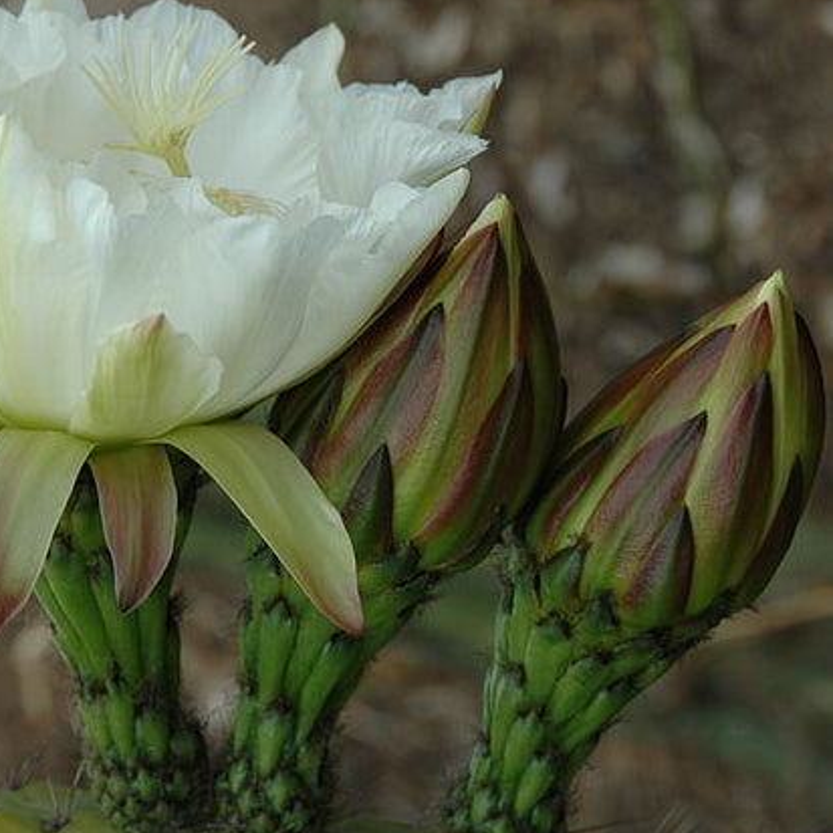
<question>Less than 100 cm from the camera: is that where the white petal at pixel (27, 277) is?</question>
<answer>yep</answer>
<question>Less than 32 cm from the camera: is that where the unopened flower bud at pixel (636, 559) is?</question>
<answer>nope</answer>
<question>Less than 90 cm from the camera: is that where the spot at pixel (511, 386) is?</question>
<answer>yep</answer>
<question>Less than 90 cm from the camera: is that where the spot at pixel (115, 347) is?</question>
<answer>yep</answer>
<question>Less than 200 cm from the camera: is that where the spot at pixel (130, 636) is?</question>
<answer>yep</answer>
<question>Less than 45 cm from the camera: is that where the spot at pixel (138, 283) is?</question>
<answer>nope</answer>
